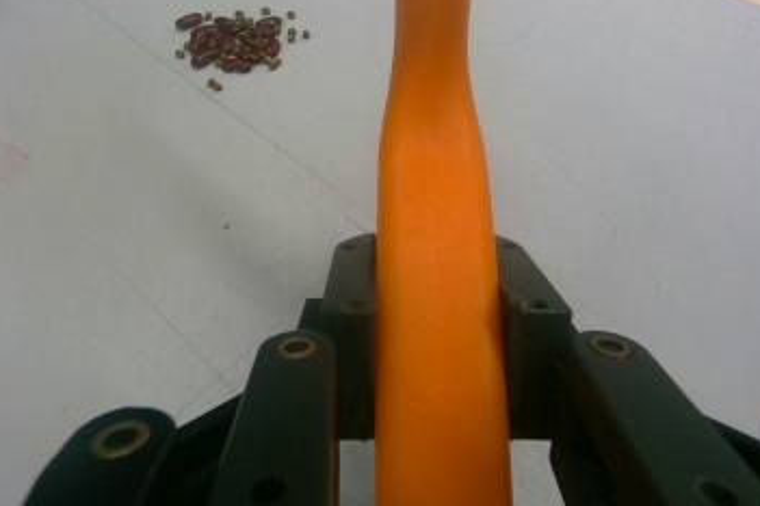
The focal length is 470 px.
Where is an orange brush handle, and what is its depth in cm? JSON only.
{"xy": [442, 403], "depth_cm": 7.6}
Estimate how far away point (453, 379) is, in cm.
7.8
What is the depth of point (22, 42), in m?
0.267
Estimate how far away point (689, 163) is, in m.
0.237
